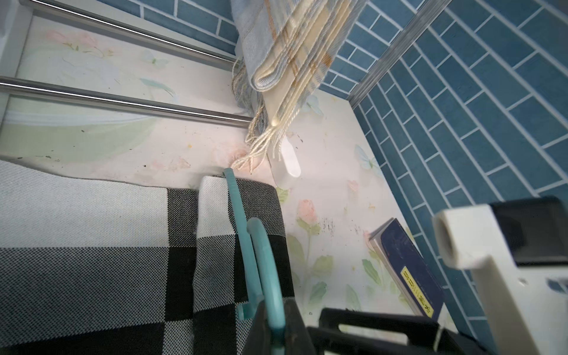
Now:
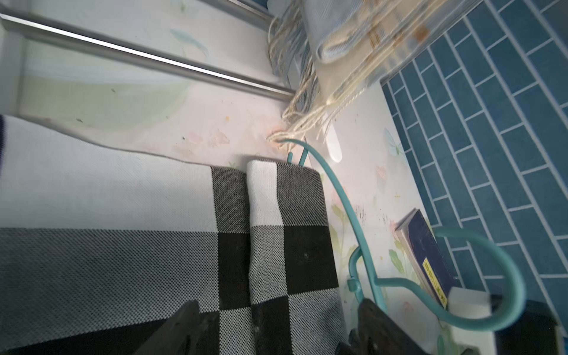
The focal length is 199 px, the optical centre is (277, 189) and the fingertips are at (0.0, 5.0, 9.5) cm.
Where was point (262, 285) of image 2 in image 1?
[206, 293]
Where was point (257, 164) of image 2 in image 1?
[207, 181]
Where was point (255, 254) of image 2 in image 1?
[199, 264]
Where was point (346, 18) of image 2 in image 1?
[265, 54]
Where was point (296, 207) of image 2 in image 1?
[248, 219]
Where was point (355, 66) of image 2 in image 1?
[285, 91]
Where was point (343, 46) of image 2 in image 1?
[272, 77]
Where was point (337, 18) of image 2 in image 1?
[260, 55]
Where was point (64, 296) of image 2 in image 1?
[8, 309]
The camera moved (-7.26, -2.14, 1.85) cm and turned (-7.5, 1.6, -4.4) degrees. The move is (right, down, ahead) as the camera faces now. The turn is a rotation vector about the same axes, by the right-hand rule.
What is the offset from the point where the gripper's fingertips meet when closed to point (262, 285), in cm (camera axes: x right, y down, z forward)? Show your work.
Match in image 1: (206, 293)
Lens distortion: small
Without the rotation = (206, 293) rotated by (7.5, -1.6, 4.4) degrees = (197, 257)
Shift in x = 197 - 262 = -65 px
Pixels from centre = 197 - 277 = -80 px
Depth = (focal length × move right - pixels from centre × move ahead) / shift = (199 × (-7.26) - (-80) × 1.85) / (-65) = (-1444.74 - (-148)) / (-65) = -1296.74 / (-65) = 19.9 cm
Right of the camera ≈ -1.5 cm
Down from the camera ≈ 8.8 cm
From the fingertips = (right, down, depth) - fingertips = (-1.5, 8.8, 19.9) - (0.0, 5.0, 9.5) = (-1.5, 3.8, 10.4) cm
Would the fingertips close on that exact spot? no
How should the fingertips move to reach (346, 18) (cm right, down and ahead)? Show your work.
Match in image 1: (265, 54)
Lens distortion: small
Without the rotation = (265, 54) rotated by (7.5, -1.6, 4.4) degrees = (270, 11)
Shift in x = 270 - 346 = -76 px
Pixels from centre = 270 - 277 = -7 px
Depth = (focal length × move right - pixels from centre × move ahead) / shift = (199 × (-7.26) - (-7) × 1.85) / (-76) = (-1444.74 - (-12.95)) / (-76) = -1431.79 / (-76) = 18.8 cm
Right of the camera ≈ 6.5 cm
Down from the camera ≈ -15.2 cm
From the fingertips = (right, down, depth) - fingertips = (6.5, -15.2, 18.8) - (0.0, 5.0, 9.5) = (6.5, -20.2, 9.3) cm
Would the fingertips close on that exact spot? no
